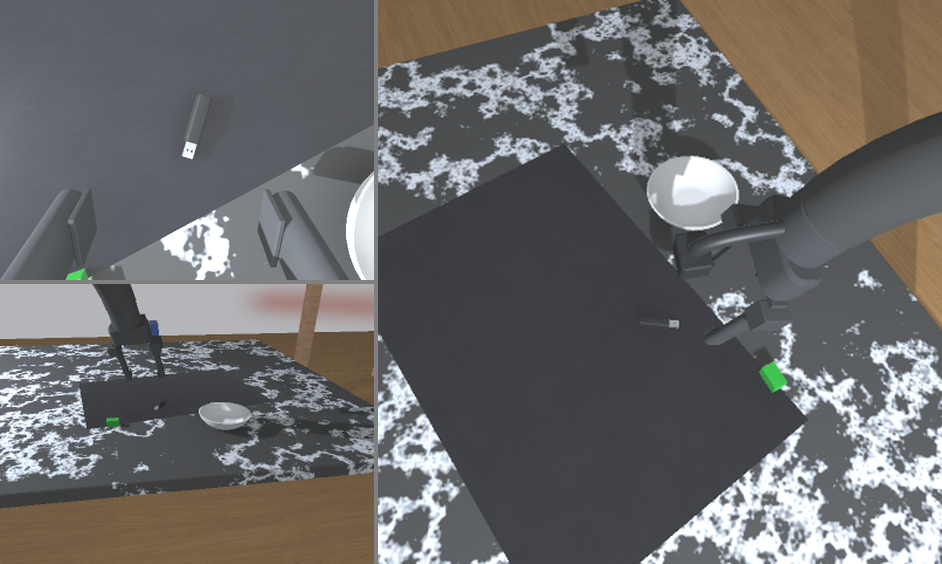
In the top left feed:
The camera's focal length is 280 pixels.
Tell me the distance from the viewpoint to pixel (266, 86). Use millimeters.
231 millimeters
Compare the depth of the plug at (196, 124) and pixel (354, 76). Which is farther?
pixel (354, 76)
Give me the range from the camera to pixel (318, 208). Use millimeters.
240 millimeters
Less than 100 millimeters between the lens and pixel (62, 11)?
no
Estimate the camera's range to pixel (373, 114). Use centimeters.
24.8 centimeters
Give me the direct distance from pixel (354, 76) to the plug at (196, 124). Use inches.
6.0 inches
